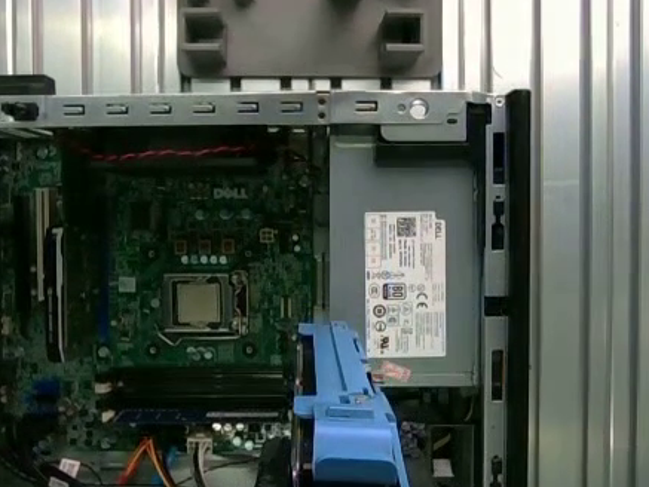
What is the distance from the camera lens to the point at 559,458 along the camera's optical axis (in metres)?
0.480

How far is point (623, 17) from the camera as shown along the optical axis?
18.31 inches

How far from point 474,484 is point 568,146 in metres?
0.280

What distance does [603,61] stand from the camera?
466 mm

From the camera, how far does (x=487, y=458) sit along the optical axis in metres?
0.309

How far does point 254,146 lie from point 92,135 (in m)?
0.086

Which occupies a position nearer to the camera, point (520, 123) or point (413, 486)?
point (413, 486)

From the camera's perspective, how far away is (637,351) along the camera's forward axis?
478mm

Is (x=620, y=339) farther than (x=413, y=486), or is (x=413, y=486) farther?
(x=620, y=339)

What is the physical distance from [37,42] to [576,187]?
1.453 ft

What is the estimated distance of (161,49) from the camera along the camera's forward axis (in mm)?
455

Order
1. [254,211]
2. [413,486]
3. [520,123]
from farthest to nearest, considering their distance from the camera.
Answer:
[254,211] > [520,123] > [413,486]

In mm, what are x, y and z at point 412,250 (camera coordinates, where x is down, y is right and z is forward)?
(3, 46, 312)

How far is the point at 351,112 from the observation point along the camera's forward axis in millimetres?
296

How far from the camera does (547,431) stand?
1.570 feet

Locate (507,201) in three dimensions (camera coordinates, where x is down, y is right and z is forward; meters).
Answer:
(-0.022, 0.093, 0.303)

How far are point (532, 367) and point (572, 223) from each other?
11.9cm

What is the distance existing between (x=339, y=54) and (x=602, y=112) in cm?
21.3

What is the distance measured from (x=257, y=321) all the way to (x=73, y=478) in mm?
166

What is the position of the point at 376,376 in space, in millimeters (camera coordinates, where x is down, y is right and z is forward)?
(70, 27, 313)

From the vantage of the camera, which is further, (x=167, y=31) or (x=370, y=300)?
(x=167, y=31)

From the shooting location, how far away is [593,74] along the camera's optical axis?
0.467 metres

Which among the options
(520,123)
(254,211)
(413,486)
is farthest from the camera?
(254,211)
